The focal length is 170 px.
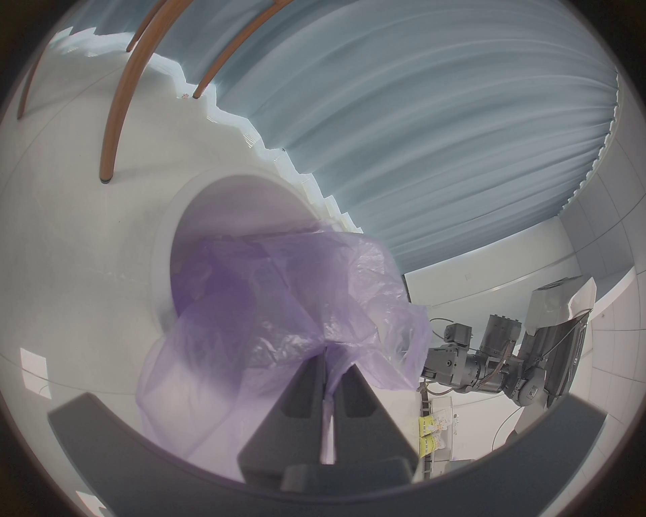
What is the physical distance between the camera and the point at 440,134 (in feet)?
1.857

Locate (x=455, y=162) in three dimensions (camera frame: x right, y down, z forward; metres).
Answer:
(0.696, -0.509, 0.706)

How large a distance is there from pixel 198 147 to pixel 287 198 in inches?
15.18

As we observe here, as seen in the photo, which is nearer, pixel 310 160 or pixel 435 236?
pixel 310 160

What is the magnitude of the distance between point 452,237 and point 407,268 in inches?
34.65

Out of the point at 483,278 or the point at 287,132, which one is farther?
the point at 483,278

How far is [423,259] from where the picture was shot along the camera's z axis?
207.4 cm

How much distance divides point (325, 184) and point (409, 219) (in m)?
0.757

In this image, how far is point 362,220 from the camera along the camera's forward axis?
1198 mm

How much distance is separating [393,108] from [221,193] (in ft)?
2.213

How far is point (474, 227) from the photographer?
1.392m

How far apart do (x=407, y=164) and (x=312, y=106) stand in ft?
1.900

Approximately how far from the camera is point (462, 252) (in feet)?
6.589

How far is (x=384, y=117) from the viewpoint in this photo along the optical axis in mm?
501

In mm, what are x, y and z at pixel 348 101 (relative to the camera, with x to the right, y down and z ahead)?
(91, -583, 506)

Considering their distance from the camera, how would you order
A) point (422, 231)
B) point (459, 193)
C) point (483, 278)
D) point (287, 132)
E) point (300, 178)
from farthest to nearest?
point (483, 278) > point (422, 231) > point (459, 193) > point (300, 178) > point (287, 132)

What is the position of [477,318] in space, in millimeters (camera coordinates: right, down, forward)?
(2061, 790, 1778)

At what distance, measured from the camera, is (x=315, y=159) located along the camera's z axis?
652 mm

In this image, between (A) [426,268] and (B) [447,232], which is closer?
(B) [447,232]

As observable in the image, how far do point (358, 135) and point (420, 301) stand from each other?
7.938 feet

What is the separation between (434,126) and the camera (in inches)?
22.03

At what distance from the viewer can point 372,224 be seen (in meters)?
1.254

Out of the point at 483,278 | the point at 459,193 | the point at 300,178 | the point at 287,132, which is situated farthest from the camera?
the point at 483,278
